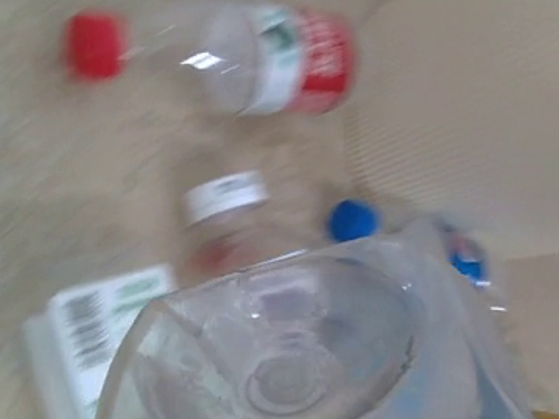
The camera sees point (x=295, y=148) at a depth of 16.2 inches.
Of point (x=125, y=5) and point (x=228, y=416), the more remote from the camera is point (x=125, y=5).
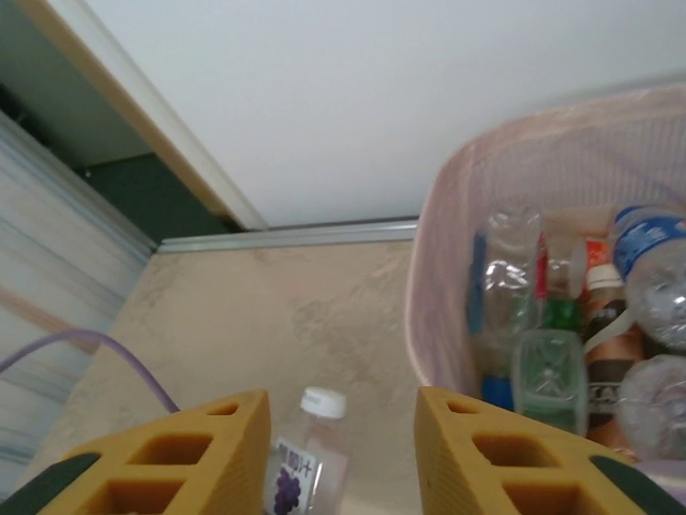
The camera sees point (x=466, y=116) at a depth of 23.1 inches.
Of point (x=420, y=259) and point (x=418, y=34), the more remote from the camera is point (x=418, y=34).
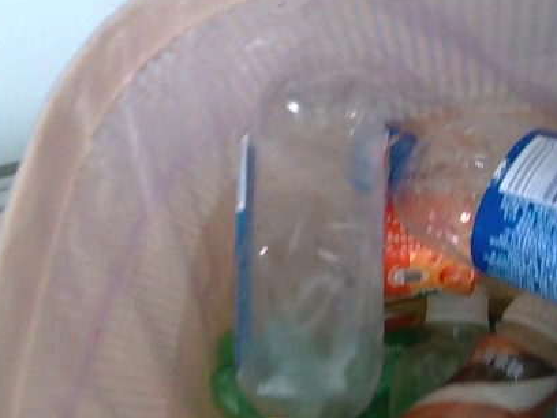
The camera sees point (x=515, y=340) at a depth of 9.1 inches.
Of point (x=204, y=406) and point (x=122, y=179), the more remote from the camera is point (x=204, y=406).
